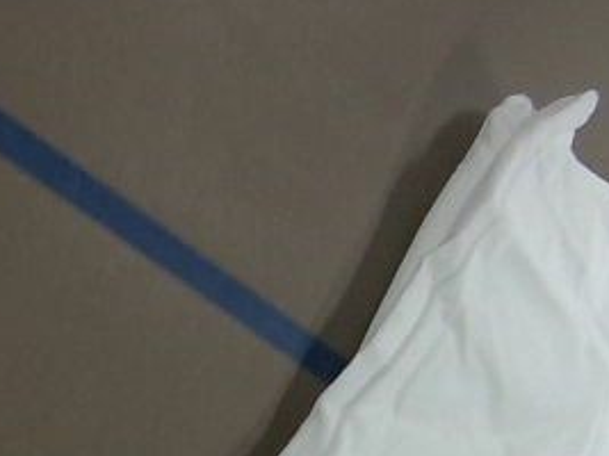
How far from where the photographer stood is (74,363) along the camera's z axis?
0.797ft

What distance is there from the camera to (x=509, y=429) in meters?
0.335

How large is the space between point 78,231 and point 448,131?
142 mm

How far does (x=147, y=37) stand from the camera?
0.274 m

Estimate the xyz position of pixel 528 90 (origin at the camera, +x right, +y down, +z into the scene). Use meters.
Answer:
(0.074, -0.046, 0.380)

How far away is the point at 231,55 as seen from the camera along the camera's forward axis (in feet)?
0.961

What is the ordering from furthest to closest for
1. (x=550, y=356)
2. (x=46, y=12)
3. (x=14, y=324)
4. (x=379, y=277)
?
(x=550, y=356) → (x=379, y=277) → (x=46, y=12) → (x=14, y=324)

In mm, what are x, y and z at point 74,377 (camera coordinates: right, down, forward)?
(-54, 35, 242)

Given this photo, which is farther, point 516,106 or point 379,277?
point 516,106

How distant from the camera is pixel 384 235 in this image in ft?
1.053

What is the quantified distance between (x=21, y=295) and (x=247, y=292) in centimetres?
6.7

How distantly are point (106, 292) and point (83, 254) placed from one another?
0.011 metres

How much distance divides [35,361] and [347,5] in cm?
15.1

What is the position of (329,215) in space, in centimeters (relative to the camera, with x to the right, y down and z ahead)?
(0.7, -0.3, 30.7)

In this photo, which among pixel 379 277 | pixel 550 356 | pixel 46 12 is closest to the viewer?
pixel 46 12

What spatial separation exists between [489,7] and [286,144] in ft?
0.358

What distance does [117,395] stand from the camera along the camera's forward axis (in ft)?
0.817

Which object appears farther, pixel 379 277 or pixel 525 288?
pixel 525 288

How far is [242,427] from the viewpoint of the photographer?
0.895 ft

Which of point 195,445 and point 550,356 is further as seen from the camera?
point 550,356

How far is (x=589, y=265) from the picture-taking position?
1.244 feet

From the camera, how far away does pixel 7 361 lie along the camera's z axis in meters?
0.232

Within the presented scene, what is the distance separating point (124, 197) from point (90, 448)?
0.205 ft
